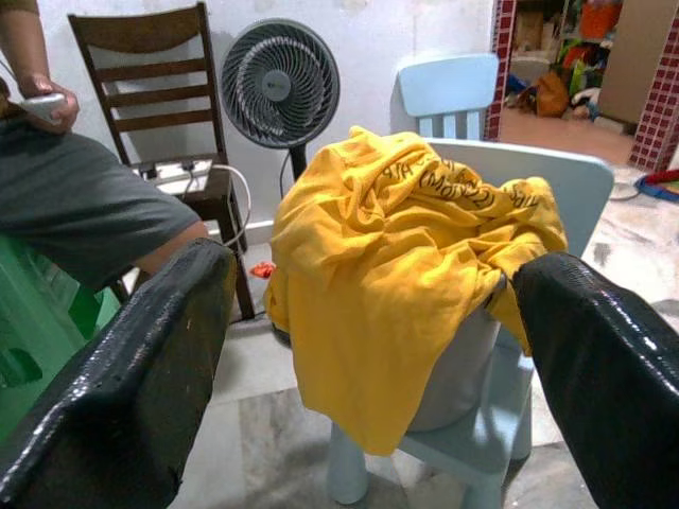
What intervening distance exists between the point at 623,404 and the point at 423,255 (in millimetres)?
427

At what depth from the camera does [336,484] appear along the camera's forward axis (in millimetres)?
863

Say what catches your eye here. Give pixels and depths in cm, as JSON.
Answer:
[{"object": "shirt", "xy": [393, 276], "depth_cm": 47.0}]

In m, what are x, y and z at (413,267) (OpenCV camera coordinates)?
(0.081, 0.019, 0.475)

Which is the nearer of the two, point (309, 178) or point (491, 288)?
point (491, 288)

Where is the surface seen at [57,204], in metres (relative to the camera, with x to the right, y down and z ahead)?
(-0.484, -0.079, 0.734)

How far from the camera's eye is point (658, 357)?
0.062 metres

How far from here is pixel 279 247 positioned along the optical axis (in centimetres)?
54.2

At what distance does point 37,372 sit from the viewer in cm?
84.8

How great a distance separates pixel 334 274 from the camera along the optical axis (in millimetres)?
483

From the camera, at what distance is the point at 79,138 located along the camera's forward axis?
814 millimetres

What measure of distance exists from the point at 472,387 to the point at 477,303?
239 mm

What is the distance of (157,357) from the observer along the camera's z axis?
63mm

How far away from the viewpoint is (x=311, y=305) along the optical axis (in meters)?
0.511

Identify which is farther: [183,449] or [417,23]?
[417,23]

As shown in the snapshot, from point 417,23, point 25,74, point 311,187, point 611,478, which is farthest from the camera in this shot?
point 417,23

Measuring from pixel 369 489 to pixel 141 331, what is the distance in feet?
3.181

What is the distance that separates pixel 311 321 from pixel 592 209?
0.459 metres
